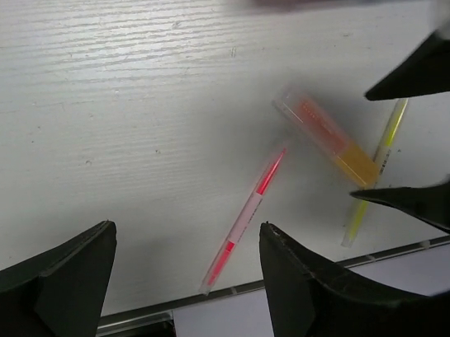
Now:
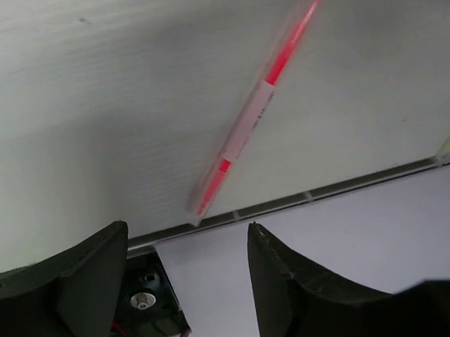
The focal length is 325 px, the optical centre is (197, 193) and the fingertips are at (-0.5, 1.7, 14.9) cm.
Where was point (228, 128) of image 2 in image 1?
[232, 221]
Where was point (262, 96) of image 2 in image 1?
[254, 201]
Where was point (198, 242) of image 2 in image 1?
[205, 312]
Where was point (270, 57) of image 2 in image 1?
[258, 179]
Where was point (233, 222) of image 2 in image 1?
[232, 296]
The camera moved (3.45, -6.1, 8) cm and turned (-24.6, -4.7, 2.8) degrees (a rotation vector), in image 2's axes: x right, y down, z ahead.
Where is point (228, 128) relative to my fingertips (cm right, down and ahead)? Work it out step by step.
Match in image 1: (232, 221)
Lens distortion: small
Corrected for the turn = (232, 221) rotated by (24.6, 4.7, -2.8) degrees = (260, 74)
Disparity in y = 74 − 128 = -54 px
Pixels from centre = 74 − 193 = -119 px
Depth = (focal length × move down − pixels from centre × move ahead) / disparity = (325 × (-6.1) − (-119) × 8) / (-54) = (-1982.5 − (-952)) / (-54) = -1030.5 / (-54) = 19.1 cm
Right of the camera = (x − centre x) × depth / focal length = (228 − 197) × 19.1 / 325 = 1.8 cm
Down from the camera = (y − centre y) × depth / focal length = (128 − 193) × 19.1 / 325 = -3.8 cm
Offset = (right, down, depth) − fingertips = (1.8, -3.8, 19.1) − (-0.5, 1.7, 14.9) = (2.3, -5.5, 4.2) cm
Between the fingers? no
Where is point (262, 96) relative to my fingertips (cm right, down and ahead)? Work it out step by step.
Match in image 1: (254, 201)
Lens distortion: small
Corrected for the turn = (254, 201) rotated by (24.6, 4.7, -2.8) degrees = (286, 48)
Disparity in y = 48 − 96 = -48 px
Pixels from centre = 48 − 193 = -145 px
Depth = (focal length × move down − pixels from centre × move ahead) / disparity = (325 × (-6.1) − (-145) × 8) / (-48) = (-1982.5 − (-1160)) / (-48) = -822.5 / (-48) = 17.1 cm
Right of the camera = (x − centre x) × depth / focal length = (262 − 197) × 17.1 / 325 = 3.4 cm
Down from the camera = (y − centre y) × depth / focal length = (96 − 193) × 17.1 / 325 = -5.1 cm
Offset = (right, down, depth) − fingertips = (3.4, -5.1, 17.1) − (-0.5, 1.7, 14.9) = (3.9, -6.8, 2.2) cm
Between the fingers? no
